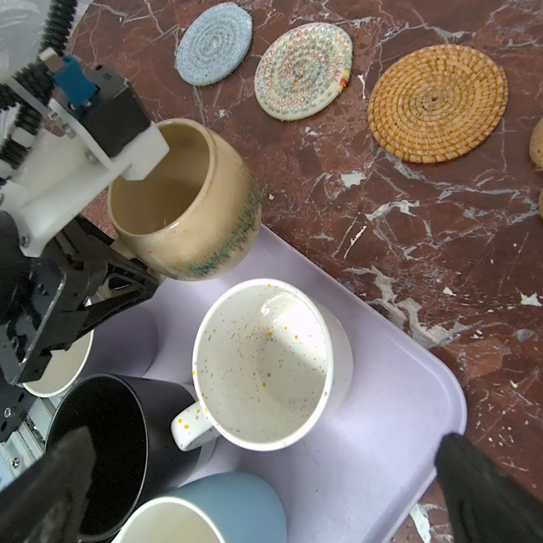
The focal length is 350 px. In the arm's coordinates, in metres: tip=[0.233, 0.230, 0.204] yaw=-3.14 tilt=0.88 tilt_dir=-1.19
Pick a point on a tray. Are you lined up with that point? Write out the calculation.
Tray: pixel (381, 419)
Where the gripper would land if lowered straight down: (358, 402)
Error right in the picture: about 0.014 m
Error up in the picture: about -0.010 m
Picture right, in the arm's axes = (cos(yaw), sin(yaw)) = (cos(-3.14), sin(-3.14)) = (-1.000, -0.002)
Picture up, in the arm's axes = (-sin(yaw), cos(yaw)) = (0.002, -1.000)
Move = error right * picture right + error up * picture up = 0.014 * (-1.000, -0.002) + (-0.010) * (0.002, -1.000) = (-0.014, 0.010) m
Goal = tip + move = (0.233, 0.230) + (-0.014, 0.010) = (0.219, 0.240) m
Distance to move = sqrt((-0.014)^2 + 0.010^2) = 0.017 m
Lined up (within 0.02 m)? 0.017 < 0.02, so yes
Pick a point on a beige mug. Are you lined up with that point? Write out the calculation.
Beige mug: pixel (200, 216)
Where the gripper would land if lowered straight down: (358, 402)
Error right in the picture: about -0.066 m
Error up in the picture: about 0.103 m
Picture right, in the arm's axes = (cos(yaw), sin(yaw)) = (cos(-3.14), sin(-3.14)) = (-1.000, -0.002)
Picture up, in the arm's axes = (-sin(yaw), cos(yaw)) = (0.002, -1.000)
Move = error right * picture right + error up * picture up = -0.066 * (-1.000, -0.002) + 0.103 * (0.002, -1.000) = (0.066, -0.103) m
Goal = tip + move = (0.233, 0.230) + (0.066, -0.103) = (0.299, 0.127) m
Distance to move = sqrt(0.066^2 + (-0.103)^2) = 0.122 m
Lined up (within 0.02 m)? 0.122 >= 0.02, so no
